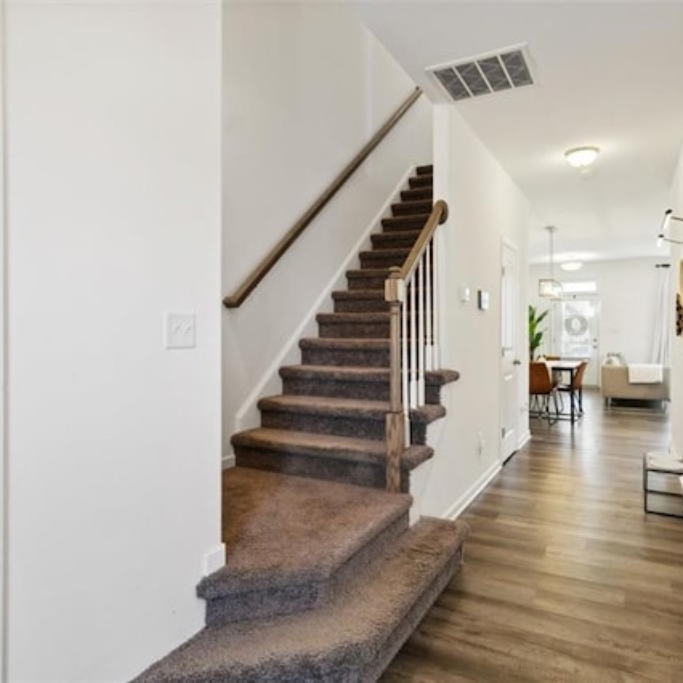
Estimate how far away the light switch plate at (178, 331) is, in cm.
165.1
